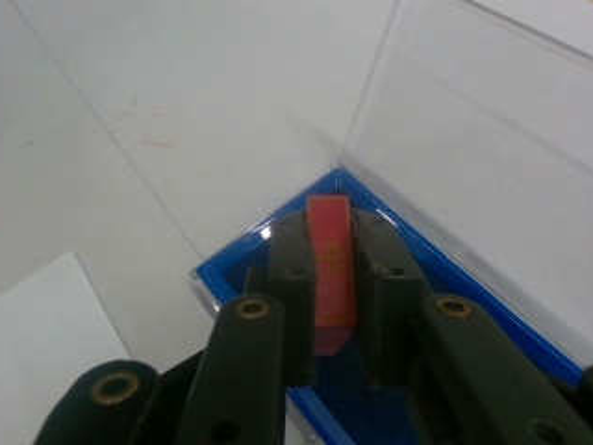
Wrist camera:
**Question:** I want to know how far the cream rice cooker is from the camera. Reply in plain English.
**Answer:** I can't tell, because I don't see any cream rice cooker.

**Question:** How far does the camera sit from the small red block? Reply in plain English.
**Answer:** The camera is separated from the small red block by 9.5 cm.

